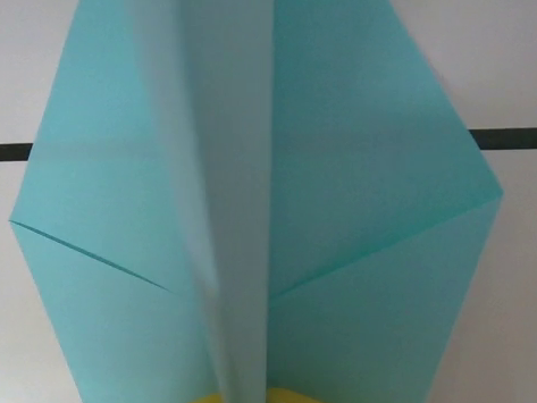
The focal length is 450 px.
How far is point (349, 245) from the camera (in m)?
0.09
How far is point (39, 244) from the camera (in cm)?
10.1
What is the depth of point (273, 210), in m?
0.09
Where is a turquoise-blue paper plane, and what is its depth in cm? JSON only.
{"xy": [258, 200], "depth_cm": 9.1}
